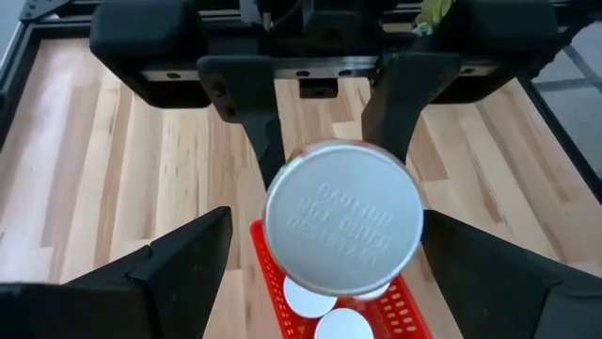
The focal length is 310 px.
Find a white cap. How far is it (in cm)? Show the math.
Location: (343, 324)
Edge pixels: (318, 323), (368, 323)
Apparent size = 368 - 318 = 50 px
Actual size ~ 3.8 cm
Distance from the camera = focal length * actual size / apparent size = 310 * 3.8 / 50 = 23.6 cm
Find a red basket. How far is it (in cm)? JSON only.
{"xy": [391, 314], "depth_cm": 28.2}
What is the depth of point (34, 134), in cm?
38.0
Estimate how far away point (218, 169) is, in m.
0.37
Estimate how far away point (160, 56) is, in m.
0.12
